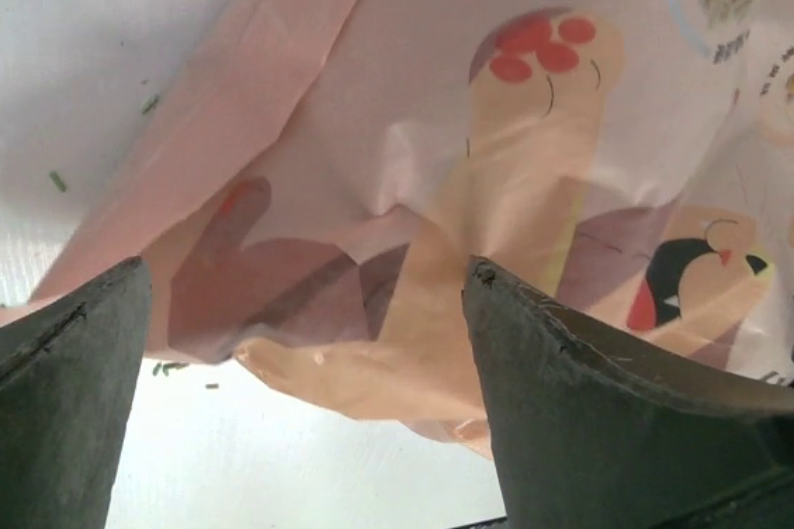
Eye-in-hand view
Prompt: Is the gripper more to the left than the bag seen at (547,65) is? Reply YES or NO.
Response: YES.

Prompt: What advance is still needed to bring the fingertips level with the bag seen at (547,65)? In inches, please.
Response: Looking down the gripper's axis, the fingertips are behind the bag seen at (547,65) by 2.5 inches.

